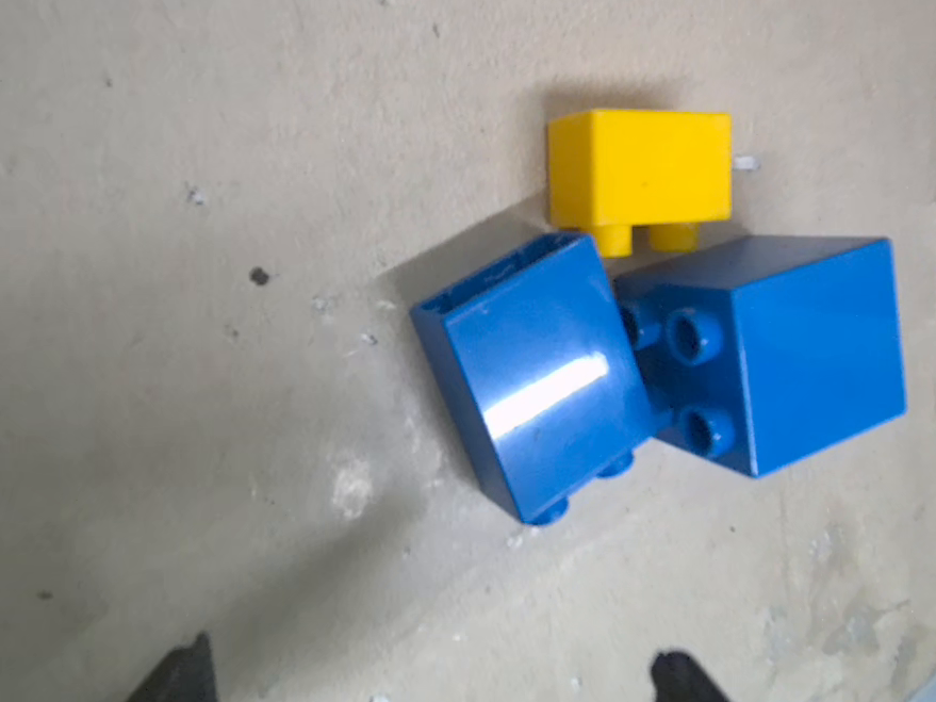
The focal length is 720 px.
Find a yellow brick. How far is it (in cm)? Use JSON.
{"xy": [636, 163], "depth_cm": 12.9}
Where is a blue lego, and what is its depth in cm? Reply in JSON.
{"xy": [764, 337], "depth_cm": 12.1}
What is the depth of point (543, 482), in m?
0.12
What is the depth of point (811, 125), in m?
0.17
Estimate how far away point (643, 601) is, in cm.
15.5
